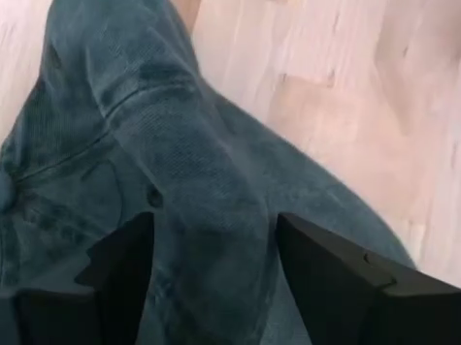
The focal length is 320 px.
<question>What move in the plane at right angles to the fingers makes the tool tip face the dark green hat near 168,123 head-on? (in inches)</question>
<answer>Left by 0.6 inches, then up by 1.5 inches.</answer>
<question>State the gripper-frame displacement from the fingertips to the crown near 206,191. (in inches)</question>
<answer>Left by 0.2 inches, then up by 0.7 inches, then back by 0.2 inches.</answer>
